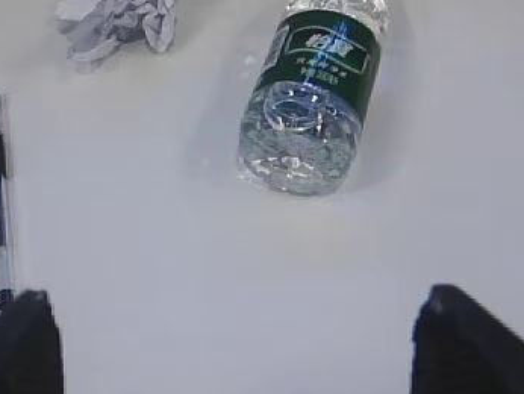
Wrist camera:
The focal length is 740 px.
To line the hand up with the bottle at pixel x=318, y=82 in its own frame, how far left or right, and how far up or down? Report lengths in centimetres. 4.7cm right, then 4.6cm down.
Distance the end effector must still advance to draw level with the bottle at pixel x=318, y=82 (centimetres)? About 24.5cm.
